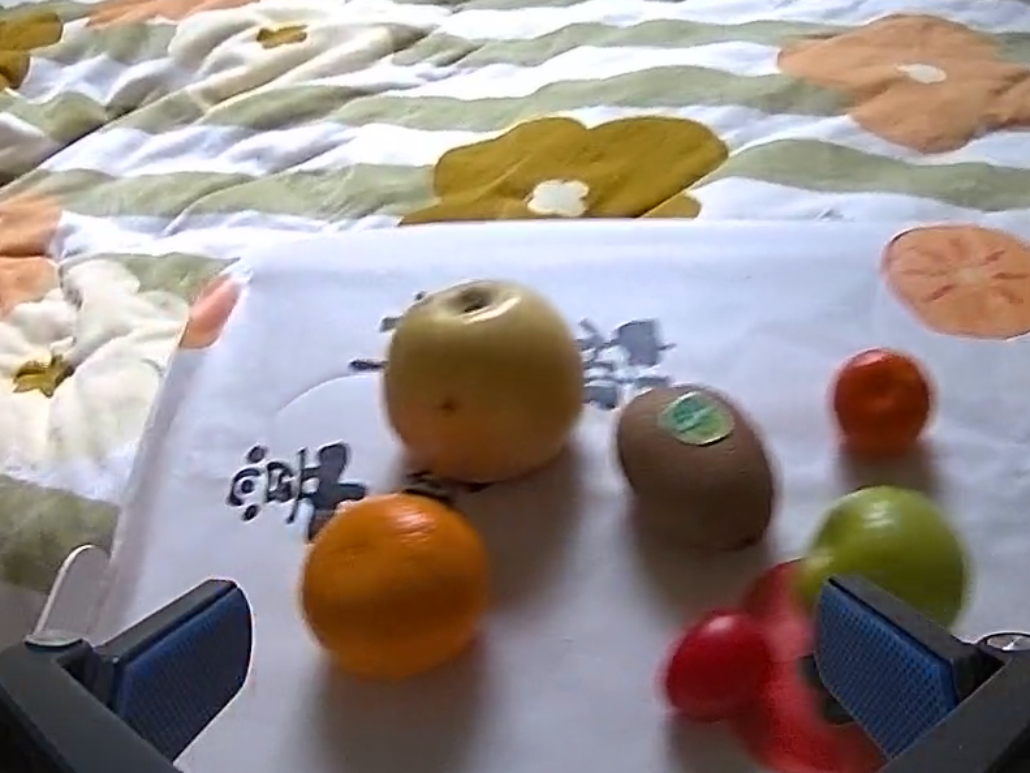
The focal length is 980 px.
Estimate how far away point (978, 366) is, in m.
0.370
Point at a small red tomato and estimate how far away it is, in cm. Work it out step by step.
Location: (716, 665)
Edges: (691, 722), (746, 611)
Apparent size = sqrt((746 - 691)**2 + (722 - 611)**2) = 124 px
True size ~ 3.6 cm
Depth = focal length * true size / apparent size = 980 * 3.6 / 124 = 28.5 cm
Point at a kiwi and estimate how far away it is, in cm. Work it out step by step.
Location: (695, 467)
Edges: (666, 386), (727, 550)
Apparent size = sqrt((727 - 666)**2 + (550 - 386)**2) = 175 px
True size ~ 5.8 cm
Depth = focal length * true size / apparent size = 980 * 5.8 / 175 = 32.5 cm
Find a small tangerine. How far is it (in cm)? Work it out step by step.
Location: (879, 400)
Edges: (870, 349), (896, 461)
Apparent size = sqrt((896 - 870)**2 + (461 - 349)**2) = 115 px
True size ~ 4.2 cm
Depth = focal length * true size / apparent size = 980 * 4.2 / 115 = 35.8 cm
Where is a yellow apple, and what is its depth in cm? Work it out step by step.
Location: (481, 376)
Edges: (465, 281), (498, 482)
Apparent size = sqrt((498 - 465)**2 + (482 - 281)**2) = 204 px
True size ~ 7.2 cm
Depth = focal length * true size / apparent size = 980 * 7.2 / 204 = 34.6 cm
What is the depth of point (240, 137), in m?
0.958
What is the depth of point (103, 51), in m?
1.073
